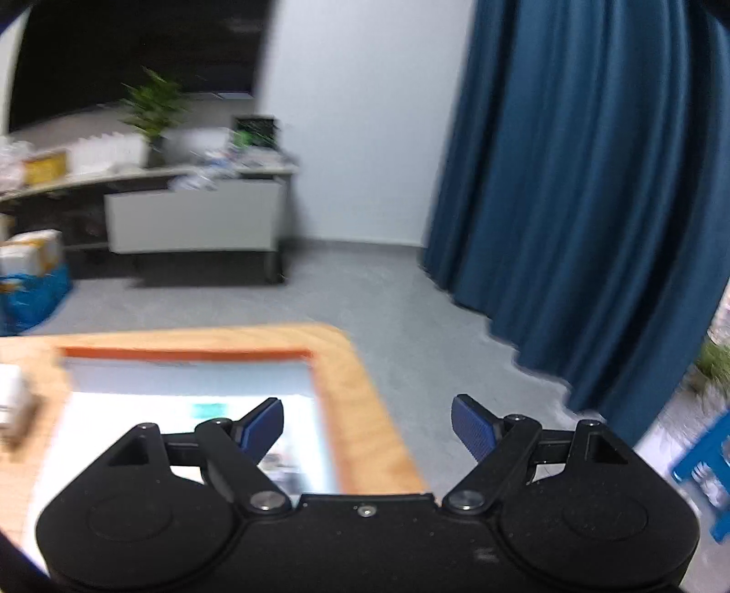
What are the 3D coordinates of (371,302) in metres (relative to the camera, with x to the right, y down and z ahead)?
(0.011, -0.073, 1.287)

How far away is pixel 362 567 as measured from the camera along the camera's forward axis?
4.1 cm

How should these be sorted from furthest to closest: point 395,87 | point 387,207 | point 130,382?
point 387,207 → point 395,87 → point 130,382

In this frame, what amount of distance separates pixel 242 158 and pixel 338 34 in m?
0.71

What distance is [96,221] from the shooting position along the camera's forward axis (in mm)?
968

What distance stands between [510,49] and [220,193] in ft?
4.06

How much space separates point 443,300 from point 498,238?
0.35 metres

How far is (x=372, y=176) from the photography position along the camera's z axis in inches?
58.82

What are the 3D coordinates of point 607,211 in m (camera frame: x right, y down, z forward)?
(0.652, -0.300, 0.725)

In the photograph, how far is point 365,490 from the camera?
20.7cm

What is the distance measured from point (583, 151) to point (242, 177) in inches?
43.12

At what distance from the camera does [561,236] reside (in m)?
0.88

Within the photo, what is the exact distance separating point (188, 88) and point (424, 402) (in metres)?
1.46

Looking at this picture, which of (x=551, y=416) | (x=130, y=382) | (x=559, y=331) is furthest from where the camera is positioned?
(x=559, y=331)

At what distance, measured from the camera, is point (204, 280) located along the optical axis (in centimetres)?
121.8

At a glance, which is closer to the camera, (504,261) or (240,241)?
(240,241)

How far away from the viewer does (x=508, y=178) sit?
107.5cm

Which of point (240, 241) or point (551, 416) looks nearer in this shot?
point (551, 416)

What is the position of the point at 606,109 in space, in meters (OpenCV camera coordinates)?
(0.639, -0.569, 0.608)

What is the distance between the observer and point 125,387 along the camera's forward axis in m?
0.22

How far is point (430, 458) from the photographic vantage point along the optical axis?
70.0 cm

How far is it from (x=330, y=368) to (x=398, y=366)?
26.59 inches
